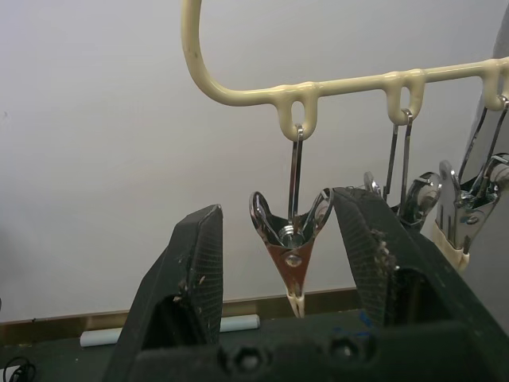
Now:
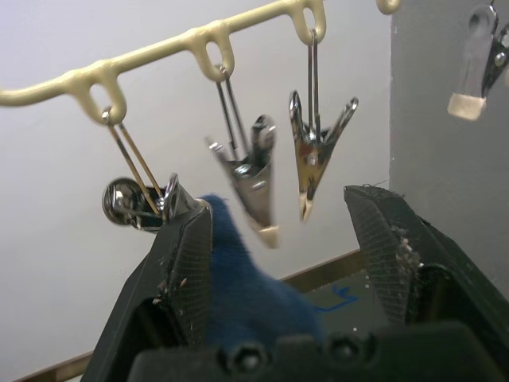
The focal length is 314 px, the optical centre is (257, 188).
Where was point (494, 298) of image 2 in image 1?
on the gripper
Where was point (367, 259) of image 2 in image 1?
on the gripper
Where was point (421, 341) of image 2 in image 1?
on the gripper
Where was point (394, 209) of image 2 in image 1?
on the gripper
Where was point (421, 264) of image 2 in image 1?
on the gripper
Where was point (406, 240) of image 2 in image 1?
on the gripper
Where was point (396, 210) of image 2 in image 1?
on the gripper
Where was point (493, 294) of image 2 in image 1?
on the gripper
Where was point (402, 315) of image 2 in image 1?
on the gripper
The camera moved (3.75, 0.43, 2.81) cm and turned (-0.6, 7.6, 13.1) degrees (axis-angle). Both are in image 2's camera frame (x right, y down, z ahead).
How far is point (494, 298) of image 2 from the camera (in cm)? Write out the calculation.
In image 1: it moves with the camera, so can't triangulate
Estimated depth ≈ 6.2 cm
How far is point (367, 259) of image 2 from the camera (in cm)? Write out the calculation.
In image 1: it moves with the camera, so can't triangulate
Estimated depth ≈ 8.9 cm
